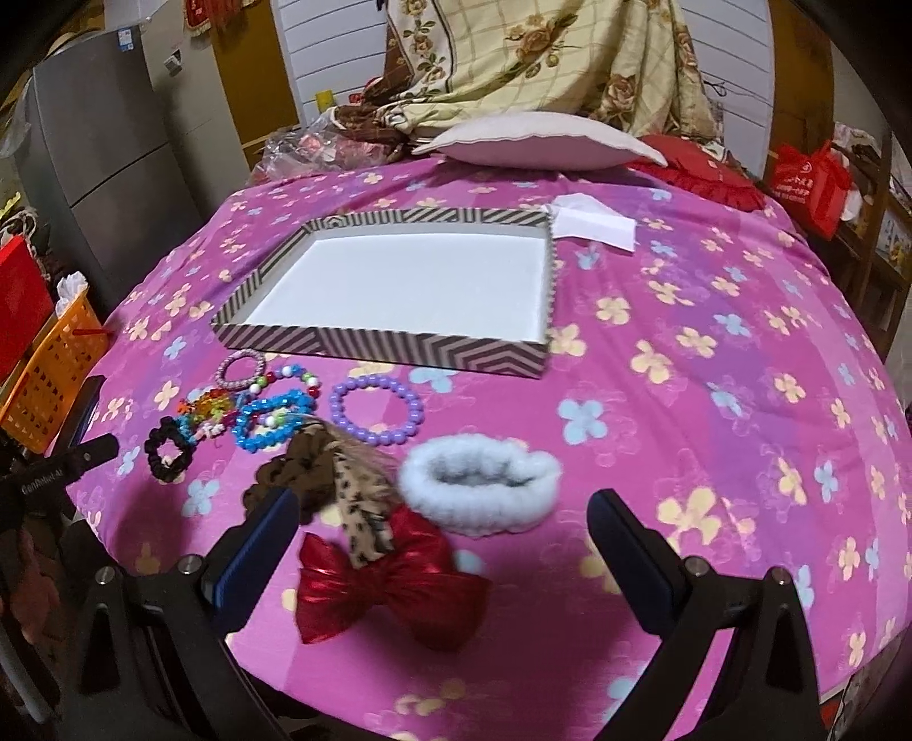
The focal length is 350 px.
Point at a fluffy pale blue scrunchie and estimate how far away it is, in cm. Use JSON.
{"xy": [473, 477], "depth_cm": 17.9}
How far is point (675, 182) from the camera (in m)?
0.500
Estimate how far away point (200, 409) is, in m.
0.264
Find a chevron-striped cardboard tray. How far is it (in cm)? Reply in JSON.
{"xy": [413, 286], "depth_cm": 34.7}
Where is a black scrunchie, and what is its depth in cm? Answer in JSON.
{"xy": [166, 472], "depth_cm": 23.0}
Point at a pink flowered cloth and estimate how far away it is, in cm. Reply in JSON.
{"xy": [713, 382], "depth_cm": 22.9}
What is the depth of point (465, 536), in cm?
19.0
